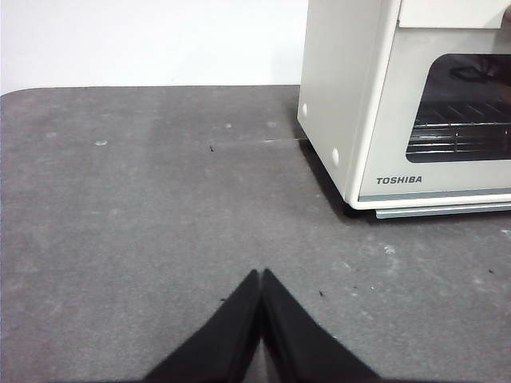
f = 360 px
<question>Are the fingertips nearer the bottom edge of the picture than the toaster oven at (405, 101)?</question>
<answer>yes</answer>
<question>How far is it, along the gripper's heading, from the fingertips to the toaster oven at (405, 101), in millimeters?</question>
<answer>roughly 172 mm</answer>
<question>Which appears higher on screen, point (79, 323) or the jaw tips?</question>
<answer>the jaw tips</answer>
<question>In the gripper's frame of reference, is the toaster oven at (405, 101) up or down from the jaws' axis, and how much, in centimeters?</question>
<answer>3.9 cm up</answer>
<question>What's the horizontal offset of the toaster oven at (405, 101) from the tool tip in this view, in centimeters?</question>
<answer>10.6 cm to the right</answer>
